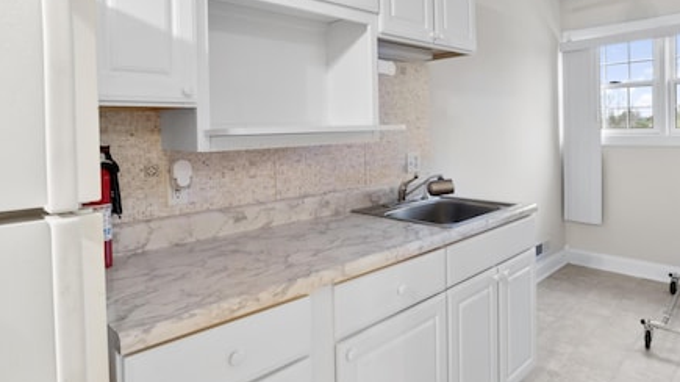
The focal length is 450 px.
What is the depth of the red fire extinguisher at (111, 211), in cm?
147.0
